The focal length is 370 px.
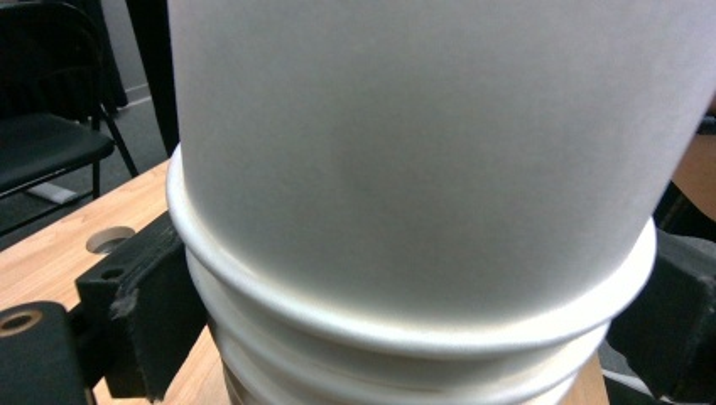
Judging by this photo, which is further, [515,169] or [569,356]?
[569,356]

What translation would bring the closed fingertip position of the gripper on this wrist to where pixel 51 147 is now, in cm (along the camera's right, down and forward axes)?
(-81.0, -15.2, 83.5)

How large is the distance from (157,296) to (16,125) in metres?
1.38

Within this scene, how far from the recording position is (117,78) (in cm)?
206.8

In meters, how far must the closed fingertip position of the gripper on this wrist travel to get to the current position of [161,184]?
0.50

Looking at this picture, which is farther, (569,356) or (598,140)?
(569,356)

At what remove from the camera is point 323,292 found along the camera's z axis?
0.160ft

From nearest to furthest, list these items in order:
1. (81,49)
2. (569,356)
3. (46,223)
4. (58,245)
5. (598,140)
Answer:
1. (598,140)
2. (569,356)
3. (58,245)
4. (81,49)
5. (46,223)

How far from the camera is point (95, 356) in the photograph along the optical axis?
0.06 metres

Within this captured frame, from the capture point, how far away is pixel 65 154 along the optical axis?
928mm

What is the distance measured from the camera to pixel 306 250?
4.7cm

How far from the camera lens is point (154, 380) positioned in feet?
0.23

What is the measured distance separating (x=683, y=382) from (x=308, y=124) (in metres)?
0.08

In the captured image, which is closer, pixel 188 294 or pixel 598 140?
pixel 598 140

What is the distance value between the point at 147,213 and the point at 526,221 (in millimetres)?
511

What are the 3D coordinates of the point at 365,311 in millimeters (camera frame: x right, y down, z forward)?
(1, 14, 48)

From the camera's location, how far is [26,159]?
892 millimetres

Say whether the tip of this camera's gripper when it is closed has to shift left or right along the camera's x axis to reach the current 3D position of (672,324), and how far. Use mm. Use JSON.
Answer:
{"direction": "right", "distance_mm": 50}

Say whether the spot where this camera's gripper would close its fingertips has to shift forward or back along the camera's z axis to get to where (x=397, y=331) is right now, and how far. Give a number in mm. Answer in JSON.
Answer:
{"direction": "back", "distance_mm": 66}

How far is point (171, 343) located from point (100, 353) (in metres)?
0.01

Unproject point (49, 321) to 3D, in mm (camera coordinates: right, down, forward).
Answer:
(-51, 19, 60)

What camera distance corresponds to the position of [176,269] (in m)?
0.07

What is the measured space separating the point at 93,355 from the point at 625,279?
0.290ft

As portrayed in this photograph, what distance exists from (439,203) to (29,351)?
0.210 ft

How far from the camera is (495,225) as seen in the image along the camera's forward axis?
42 mm

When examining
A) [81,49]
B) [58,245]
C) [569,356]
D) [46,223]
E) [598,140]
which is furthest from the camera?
[46,223]

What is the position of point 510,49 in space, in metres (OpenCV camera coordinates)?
(0.014, -0.014, 0.034)
